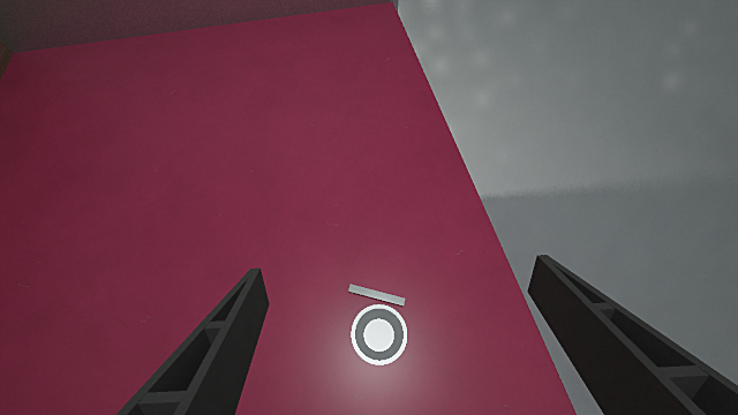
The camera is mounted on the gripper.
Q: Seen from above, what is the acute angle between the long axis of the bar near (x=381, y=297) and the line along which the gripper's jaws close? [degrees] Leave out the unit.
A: 17
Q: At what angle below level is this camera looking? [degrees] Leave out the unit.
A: 62
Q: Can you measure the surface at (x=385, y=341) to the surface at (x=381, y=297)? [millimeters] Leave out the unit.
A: 44
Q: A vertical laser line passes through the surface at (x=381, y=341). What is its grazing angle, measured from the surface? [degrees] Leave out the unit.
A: 90
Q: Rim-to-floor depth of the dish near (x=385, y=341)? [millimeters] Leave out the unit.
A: 13
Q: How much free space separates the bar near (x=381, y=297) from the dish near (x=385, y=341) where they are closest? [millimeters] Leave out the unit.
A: 9
